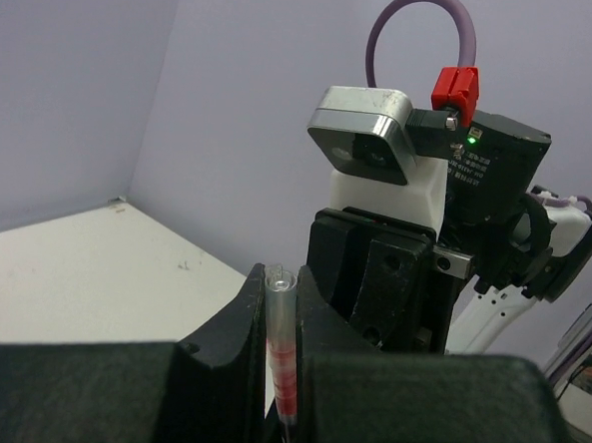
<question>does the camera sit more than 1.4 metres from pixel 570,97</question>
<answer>no</answer>
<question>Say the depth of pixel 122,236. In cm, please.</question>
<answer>83 centimetres</answer>
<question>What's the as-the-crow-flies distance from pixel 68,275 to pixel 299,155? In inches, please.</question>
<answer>19 inches</answer>
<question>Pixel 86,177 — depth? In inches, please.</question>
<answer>34 inches</answer>
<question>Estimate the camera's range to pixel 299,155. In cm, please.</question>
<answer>84 centimetres</answer>
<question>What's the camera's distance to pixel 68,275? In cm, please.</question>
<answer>66 centimetres</answer>
